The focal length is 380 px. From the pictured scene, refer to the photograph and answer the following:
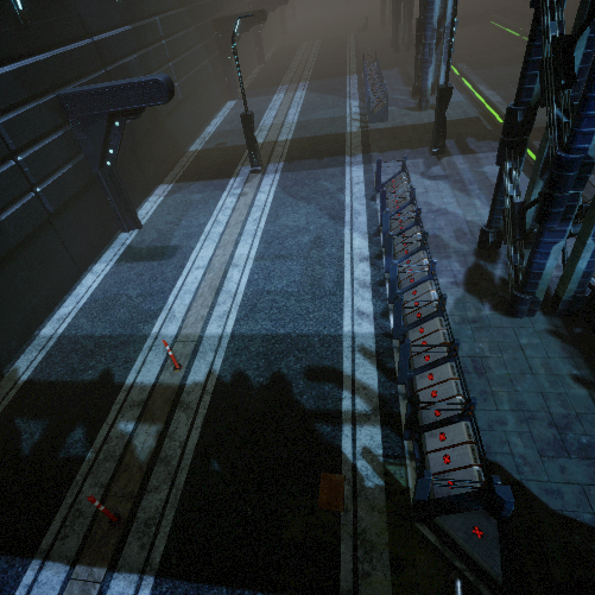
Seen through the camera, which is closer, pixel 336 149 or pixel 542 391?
pixel 542 391

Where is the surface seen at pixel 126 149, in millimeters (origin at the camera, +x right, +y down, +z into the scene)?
(-7029, -6077, 15088)

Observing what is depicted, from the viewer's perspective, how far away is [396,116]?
1988 cm

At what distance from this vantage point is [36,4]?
10752 mm

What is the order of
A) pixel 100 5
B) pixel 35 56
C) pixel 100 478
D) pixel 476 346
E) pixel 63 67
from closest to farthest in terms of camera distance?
1. pixel 100 478
2. pixel 476 346
3. pixel 35 56
4. pixel 63 67
5. pixel 100 5

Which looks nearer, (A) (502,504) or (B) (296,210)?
(A) (502,504)

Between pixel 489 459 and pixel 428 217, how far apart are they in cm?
784

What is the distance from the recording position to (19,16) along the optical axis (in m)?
10.2

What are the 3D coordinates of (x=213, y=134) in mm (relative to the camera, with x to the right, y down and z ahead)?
(-5028, -9590, 22048)

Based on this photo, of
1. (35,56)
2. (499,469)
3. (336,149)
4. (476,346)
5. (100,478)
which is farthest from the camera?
(336,149)

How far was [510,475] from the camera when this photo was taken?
6.35 m

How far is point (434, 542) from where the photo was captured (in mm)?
5736

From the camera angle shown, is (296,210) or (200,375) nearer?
(200,375)

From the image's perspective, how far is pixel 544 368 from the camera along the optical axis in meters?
7.77

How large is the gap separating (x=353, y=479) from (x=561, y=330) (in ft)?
18.1

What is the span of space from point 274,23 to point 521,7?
26.5 metres

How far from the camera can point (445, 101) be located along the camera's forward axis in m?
14.4

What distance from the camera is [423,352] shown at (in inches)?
282

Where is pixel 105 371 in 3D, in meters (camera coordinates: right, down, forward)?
(-4.74, 1.80, 9.05)

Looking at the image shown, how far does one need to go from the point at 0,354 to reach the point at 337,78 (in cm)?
2739

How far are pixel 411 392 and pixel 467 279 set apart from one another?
3.98m

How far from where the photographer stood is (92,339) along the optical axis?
32.7 ft

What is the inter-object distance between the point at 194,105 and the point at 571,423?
22.9 meters
